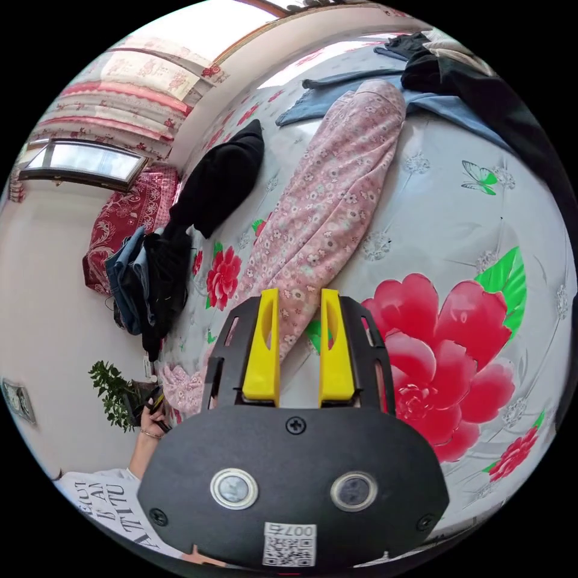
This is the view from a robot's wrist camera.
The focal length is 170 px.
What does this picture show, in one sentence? A black gripper with yellow fingertips reaches over a flower-patterned bed cover with clothes lying on it.
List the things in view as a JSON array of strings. ["black gripper with yellow fingers", "QR code sticker", "pink floral garment", "black clothes", "blue clothes", "flower-patterned bed cover", "red patterned cloth", "green plant", "person's arm", "white wall"]
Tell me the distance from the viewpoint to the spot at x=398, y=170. 0.125 m.
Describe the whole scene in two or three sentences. A fisheye view shows a black gripper with yellow fingers above a pale surface printed with big red flowers and green leaves. A pink floral garment lies in the middle, with dark and blue clothes around it. A person's arm, a green plant and a white wall can be seen on the left.
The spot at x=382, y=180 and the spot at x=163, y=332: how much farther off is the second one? 0.392 m.
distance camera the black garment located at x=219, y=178 0.253 m.
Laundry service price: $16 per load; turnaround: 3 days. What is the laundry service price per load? The laundry service costs $16 per load.
